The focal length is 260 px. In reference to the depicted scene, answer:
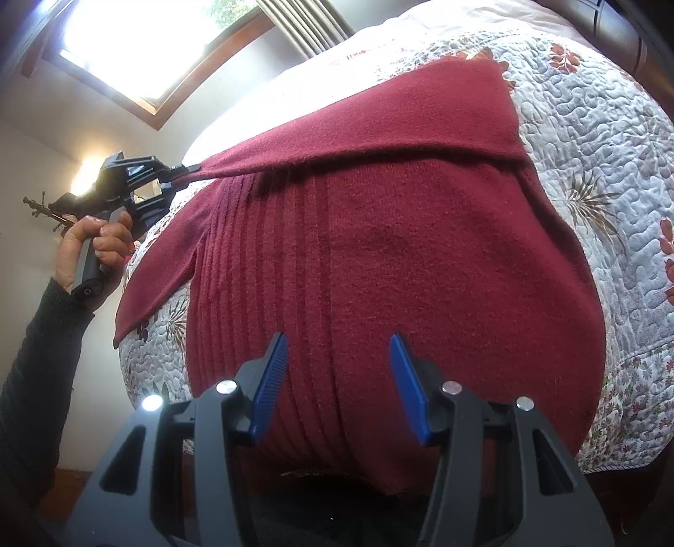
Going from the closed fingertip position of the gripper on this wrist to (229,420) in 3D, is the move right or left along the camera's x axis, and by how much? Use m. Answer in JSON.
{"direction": "left", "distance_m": 0.035}

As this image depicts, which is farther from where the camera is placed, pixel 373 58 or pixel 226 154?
pixel 373 58

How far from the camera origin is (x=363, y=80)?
626 mm

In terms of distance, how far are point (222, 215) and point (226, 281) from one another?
0.105 meters

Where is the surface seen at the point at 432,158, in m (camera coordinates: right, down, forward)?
(0.080, -0.100, 0.193)

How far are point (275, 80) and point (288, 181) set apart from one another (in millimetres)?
1100

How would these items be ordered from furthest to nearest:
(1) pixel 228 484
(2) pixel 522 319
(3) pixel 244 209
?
1. (3) pixel 244 209
2. (2) pixel 522 319
3. (1) pixel 228 484

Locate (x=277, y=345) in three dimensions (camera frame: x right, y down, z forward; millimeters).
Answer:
(-27, 31, 108)

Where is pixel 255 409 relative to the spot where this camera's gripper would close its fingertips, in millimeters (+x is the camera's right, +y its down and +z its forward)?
(-28, 7, -56)

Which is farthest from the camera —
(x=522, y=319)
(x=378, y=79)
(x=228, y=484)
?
(x=378, y=79)

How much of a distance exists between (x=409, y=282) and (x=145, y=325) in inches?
18.93

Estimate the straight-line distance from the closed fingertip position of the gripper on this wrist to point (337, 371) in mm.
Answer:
57

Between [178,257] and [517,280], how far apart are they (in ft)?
1.504

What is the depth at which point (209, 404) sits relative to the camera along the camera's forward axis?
66 millimetres

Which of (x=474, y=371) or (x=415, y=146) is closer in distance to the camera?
(x=474, y=371)

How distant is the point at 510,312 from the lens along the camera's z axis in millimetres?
150

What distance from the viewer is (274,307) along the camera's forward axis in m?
0.212

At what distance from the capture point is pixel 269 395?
88mm

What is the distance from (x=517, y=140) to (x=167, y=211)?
43.7 centimetres

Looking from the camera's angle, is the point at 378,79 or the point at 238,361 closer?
the point at 238,361

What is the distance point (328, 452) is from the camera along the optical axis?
0.183 m

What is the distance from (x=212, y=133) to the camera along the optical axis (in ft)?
3.688

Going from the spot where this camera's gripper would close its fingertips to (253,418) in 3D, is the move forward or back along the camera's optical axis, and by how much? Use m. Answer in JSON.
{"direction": "back", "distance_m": 0.060}

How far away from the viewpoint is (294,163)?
24.0cm

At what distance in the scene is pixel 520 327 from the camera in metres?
0.146

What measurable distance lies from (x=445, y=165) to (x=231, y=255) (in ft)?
0.743

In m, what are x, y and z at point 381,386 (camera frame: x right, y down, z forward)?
(0.030, 0.076, 0.165)
